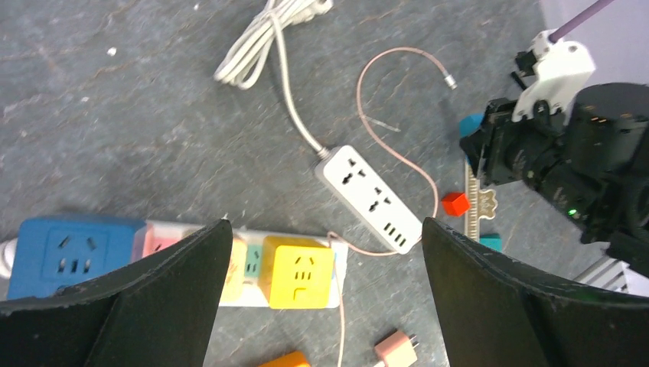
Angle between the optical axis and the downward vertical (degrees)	21 deg
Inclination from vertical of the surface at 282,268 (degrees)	90 deg
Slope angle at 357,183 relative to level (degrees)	1 deg
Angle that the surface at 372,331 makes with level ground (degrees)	0 deg
